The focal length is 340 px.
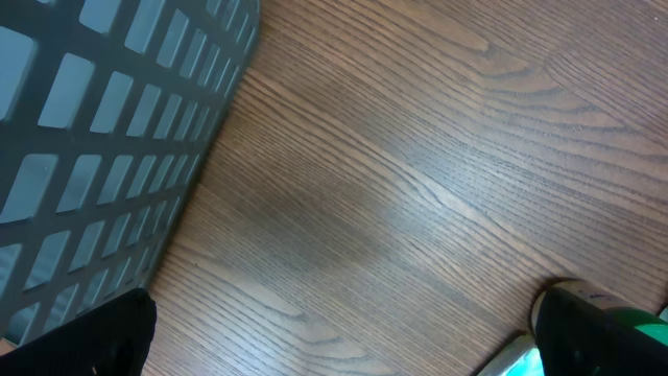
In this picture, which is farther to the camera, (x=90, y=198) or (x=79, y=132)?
(x=90, y=198)

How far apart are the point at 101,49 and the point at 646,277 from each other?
40.1 centimetres

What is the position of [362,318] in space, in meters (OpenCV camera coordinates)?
(0.025, 0.115, 0.303)

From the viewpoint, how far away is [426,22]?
28.4cm

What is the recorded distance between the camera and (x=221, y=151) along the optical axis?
0.303 metres

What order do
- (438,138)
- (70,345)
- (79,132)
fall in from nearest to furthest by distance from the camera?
(70,345) → (79,132) → (438,138)

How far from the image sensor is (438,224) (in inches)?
11.52

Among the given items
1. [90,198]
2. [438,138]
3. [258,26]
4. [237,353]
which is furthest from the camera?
[237,353]

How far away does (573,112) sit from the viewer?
279 millimetres

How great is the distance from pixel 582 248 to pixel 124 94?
34.3 cm

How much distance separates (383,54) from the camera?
288 mm

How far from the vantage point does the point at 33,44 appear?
9.4cm

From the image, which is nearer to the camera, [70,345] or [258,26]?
[70,345]

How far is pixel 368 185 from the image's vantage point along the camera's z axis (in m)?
0.295

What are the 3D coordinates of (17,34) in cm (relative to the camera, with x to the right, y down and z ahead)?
(-8.7, -4.2, 9.3)

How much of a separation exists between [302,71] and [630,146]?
0.282 m

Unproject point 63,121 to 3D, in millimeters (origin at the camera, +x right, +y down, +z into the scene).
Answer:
(-94, -23, 116)

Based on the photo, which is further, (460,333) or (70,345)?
(460,333)

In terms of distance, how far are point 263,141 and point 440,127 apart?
0.505 ft

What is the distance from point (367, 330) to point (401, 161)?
6.04 inches

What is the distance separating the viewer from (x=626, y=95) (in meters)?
0.275

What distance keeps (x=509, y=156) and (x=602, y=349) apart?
9.52 inches

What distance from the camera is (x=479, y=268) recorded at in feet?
0.959
